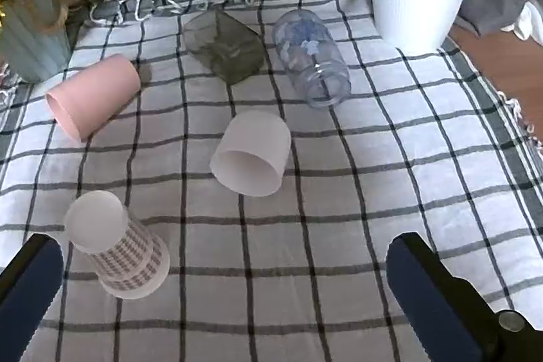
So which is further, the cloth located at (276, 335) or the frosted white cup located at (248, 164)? frosted white cup
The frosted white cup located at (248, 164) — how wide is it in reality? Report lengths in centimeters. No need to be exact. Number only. 6
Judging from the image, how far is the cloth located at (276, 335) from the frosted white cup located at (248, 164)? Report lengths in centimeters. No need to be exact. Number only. 15
